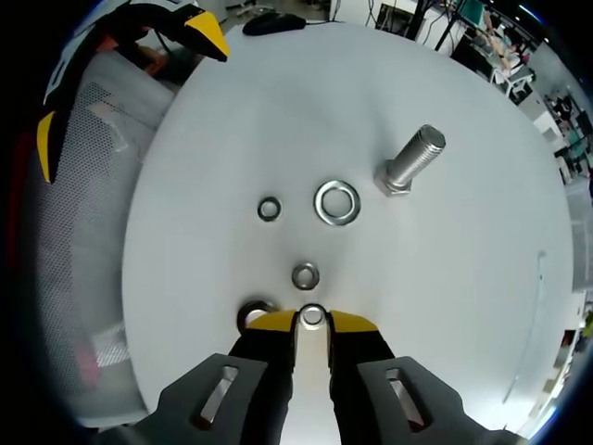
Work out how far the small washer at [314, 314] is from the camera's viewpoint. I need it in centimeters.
12.6 centimeters.

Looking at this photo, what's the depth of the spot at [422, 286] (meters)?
0.131 meters.

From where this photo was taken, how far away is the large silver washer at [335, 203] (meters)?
0.143 meters.

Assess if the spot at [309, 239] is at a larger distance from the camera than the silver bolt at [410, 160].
Yes.

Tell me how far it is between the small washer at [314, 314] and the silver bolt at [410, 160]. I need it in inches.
4.7 inches.

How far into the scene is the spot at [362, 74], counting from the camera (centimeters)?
17.8 centimeters.

